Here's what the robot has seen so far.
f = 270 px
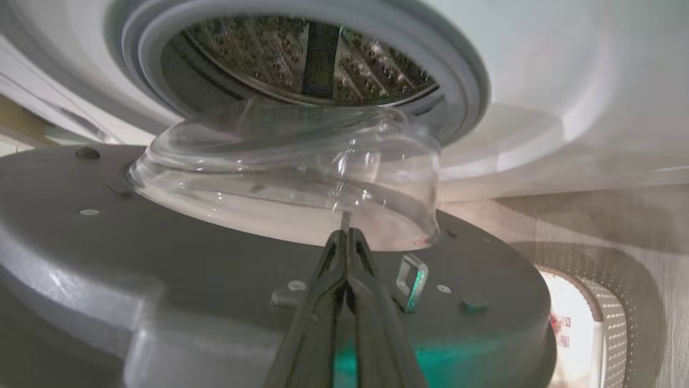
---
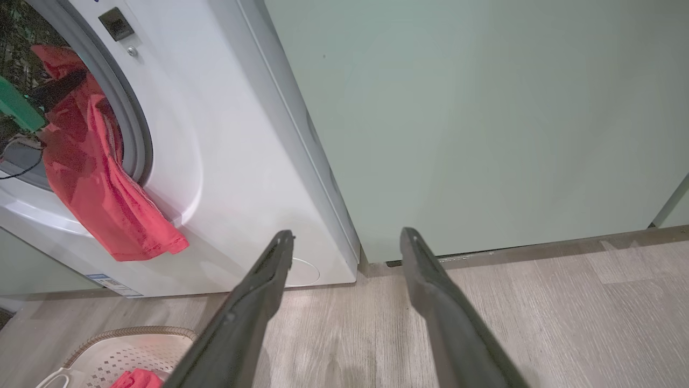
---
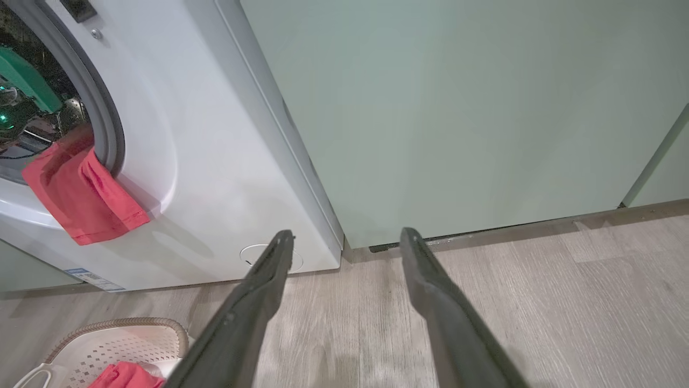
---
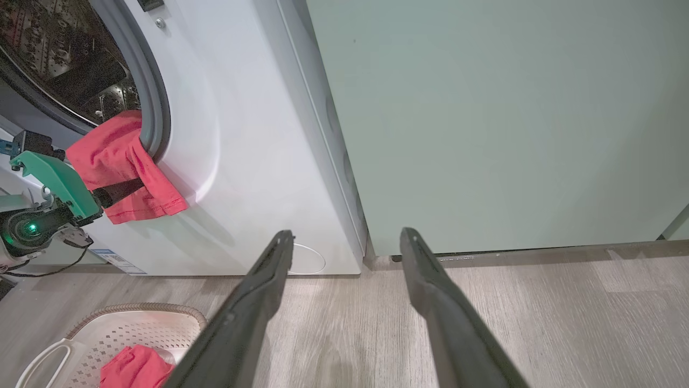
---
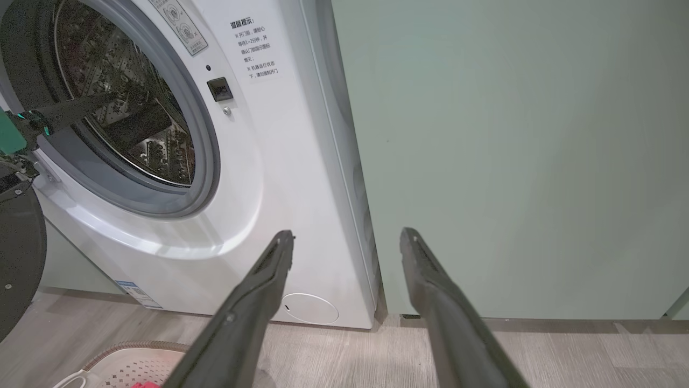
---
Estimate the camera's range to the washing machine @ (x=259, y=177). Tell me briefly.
Roughly 12.7 in from the viewpoint.
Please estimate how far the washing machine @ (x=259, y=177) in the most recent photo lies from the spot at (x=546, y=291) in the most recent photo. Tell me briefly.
~16.4 in
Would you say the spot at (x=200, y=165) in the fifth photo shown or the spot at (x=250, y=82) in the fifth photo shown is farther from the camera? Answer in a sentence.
The more distant is the spot at (x=200, y=165) in the fifth photo shown.
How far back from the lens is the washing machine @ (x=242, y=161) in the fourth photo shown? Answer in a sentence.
It's about 12.4 in away.
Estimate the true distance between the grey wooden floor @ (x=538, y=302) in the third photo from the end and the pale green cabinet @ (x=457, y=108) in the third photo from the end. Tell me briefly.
roughly 13.5 in
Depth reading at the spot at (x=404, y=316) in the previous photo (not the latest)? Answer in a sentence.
The spot at (x=404, y=316) in the previous photo (not the latest) sits about 17.5 in away.
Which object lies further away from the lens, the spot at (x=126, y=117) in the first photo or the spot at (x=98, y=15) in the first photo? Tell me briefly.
Farther: the spot at (x=126, y=117) in the first photo
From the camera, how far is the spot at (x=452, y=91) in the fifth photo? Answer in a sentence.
It's roughly 8.9 in from the lens.
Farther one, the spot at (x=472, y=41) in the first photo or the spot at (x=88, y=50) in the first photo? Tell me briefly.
Probably the spot at (x=88, y=50) in the first photo.
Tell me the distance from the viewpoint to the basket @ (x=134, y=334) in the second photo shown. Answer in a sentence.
The camera is 15.7 in from the basket @ (x=134, y=334) in the second photo shown.
